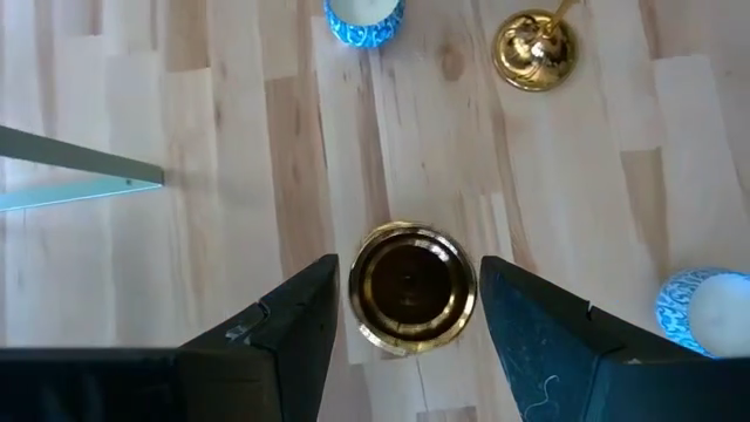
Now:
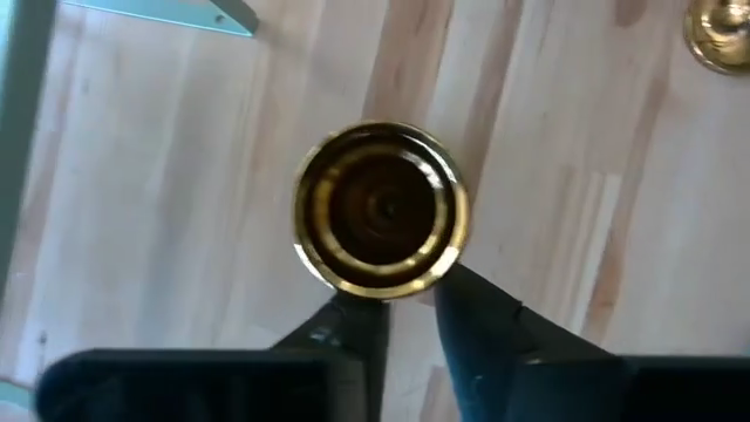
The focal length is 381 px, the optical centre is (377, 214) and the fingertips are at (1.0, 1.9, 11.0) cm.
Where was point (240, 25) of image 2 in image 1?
[147, 181]
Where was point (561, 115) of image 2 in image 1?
[435, 159]
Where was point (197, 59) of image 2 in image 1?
[119, 220]
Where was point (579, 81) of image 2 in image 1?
[438, 130]
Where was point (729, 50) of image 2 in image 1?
[535, 78]
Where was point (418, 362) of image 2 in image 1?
[404, 413]
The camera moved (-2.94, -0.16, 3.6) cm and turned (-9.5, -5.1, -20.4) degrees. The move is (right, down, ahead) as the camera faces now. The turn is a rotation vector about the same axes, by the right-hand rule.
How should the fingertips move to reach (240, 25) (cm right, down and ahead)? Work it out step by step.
Same point in image 1: (147, 181)
Lens distortion: small
Without the rotation = (147, 181) rotated by (9.5, 5.1, 20.4) degrees = (218, 47)
Shift in x = 218 − 240 = -22 px
Pixels from centre = 218 − 377 = -159 px
Depth = (focal length × move right − pixels from centre × move ahead) ÷ shift = (381 × (-2.94) − (-159) × 3.6) ÷ (-22) = (-1120.14 − (-572.4)) ÷ (-22) = -547.74 ÷ (-22) = 24.9 cm
Right of the camera ≈ -9.0 cm
Down from the camera ≈ -12.5 cm
From the fingertips = (right, down, depth) − fingertips = (-9.0, -12.5, 24.9) − (1.0, 1.9, 11.0) = (-10.0, -14.4, 13.9) cm
Between the fingers? no
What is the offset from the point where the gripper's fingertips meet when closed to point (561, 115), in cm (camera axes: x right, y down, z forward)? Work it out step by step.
Same point in image 1: (435, 159)
Lens distortion: small
Without the rotation = (435, 159) rotated by (9.5, 5.1, 20.4) degrees = (500, 123)
Shift in x = 500 − 561 = -61 px
Pixels from centre = 500 − 377 = 123 px
Depth = (focal length × move right − pixels from centre × move ahead) ÷ shift = (381 × (-2.94) − 123 × 3.6) ÷ (-61) = (-1120.14 − 442.8) ÷ (-61) = -1562.94 ÷ (-61) = 25.6 cm
Right of the camera = (x − centre x) × depth ÷ focal length = (561 − 377) × 25.6 ÷ 381 = 12.4 cm
Down from the camera = (y − centre y) × depth ÷ focal length = (115 − 214) × 25.6 ÷ 381 = -6.7 cm
From the fingertips = (right, down, depth) − fingertips = (12.4, -6.7, 25.6) − (1.0, 1.9, 11.0) = (11.4, -8.6, 14.6) cm
Between the fingers? no
